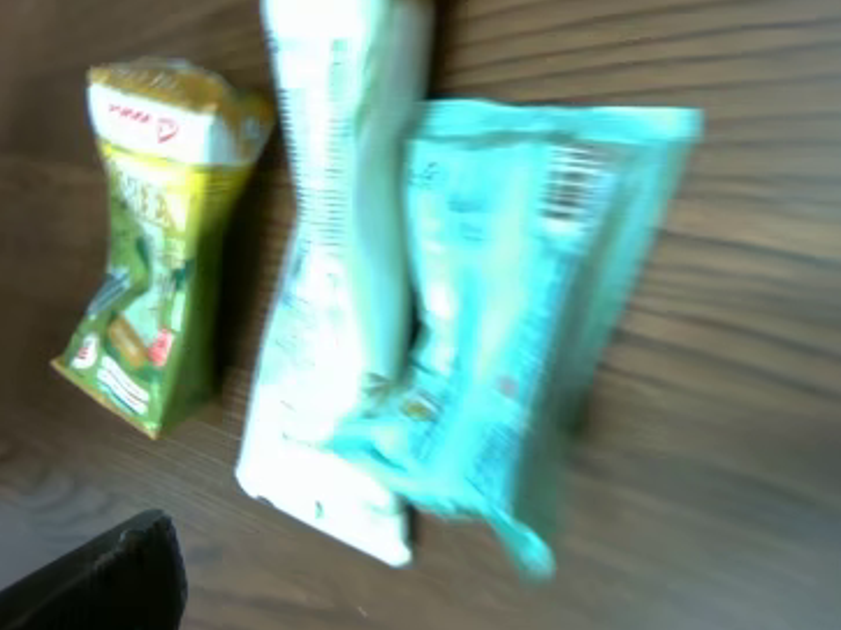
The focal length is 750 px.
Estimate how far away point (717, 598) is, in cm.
20.8
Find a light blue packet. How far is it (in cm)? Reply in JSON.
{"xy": [543, 181], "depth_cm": 20.0}
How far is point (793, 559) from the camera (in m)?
0.20
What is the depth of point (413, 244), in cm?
23.2
